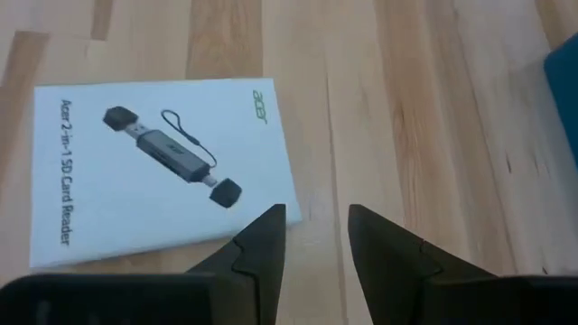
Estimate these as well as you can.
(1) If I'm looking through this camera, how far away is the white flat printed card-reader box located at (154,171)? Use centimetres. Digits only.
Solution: 14.1
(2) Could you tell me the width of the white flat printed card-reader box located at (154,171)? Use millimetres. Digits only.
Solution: 84
